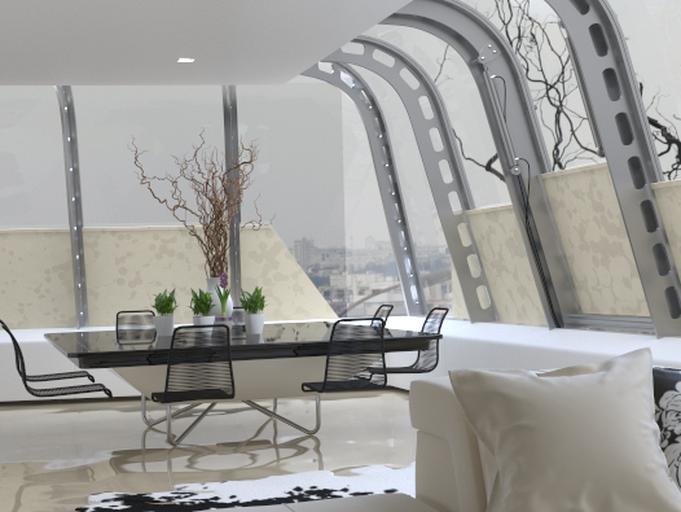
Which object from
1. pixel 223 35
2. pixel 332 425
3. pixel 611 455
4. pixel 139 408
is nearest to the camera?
pixel 611 455

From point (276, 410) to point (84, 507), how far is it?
12.4 ft

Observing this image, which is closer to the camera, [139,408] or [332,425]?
[332,425]

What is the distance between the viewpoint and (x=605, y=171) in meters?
7.78

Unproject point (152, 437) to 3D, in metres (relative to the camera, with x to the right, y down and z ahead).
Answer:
(-1.41, 1.37, 8.90)

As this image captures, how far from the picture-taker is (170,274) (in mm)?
11945

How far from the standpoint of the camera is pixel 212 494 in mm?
6414

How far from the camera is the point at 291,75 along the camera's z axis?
9904mm

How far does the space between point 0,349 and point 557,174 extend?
5.98 m

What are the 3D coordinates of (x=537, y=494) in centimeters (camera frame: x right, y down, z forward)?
(52, 63, 298)

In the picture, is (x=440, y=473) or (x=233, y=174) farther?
(x=233, y=174)

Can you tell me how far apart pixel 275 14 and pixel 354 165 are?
4324 mm

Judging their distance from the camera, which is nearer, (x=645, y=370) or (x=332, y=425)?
(x=645, y=370)

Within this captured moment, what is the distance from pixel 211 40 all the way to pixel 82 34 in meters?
0.89

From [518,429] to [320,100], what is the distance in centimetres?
873

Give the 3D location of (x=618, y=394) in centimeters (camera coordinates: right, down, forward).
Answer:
(77, 38, 312)

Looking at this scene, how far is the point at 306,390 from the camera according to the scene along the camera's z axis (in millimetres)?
7913

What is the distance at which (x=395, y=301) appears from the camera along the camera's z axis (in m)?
12.2

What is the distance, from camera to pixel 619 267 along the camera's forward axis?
26.3 feet

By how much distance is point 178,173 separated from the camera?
11743mm

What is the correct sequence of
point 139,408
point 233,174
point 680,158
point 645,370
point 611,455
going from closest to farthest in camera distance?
1. point 611,455
2. point 645,370
3. point 680,158
4. point 139,408
5. point 233,174

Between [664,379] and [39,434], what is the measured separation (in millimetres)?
6940

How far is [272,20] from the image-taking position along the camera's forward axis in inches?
304
